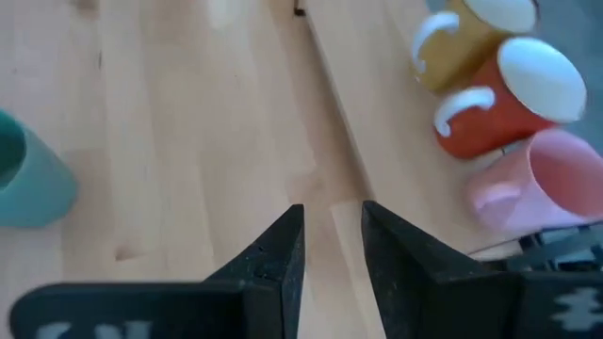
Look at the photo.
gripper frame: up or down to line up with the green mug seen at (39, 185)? It's down in the gripper's frame.
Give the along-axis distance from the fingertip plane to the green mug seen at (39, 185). 5 inches along the approach axis.
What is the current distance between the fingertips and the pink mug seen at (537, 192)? About 10 inches.
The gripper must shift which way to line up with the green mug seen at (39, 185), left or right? For the green mug seen at (39, 185), it's left.
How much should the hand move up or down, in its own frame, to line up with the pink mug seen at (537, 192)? Move 2 inches down.
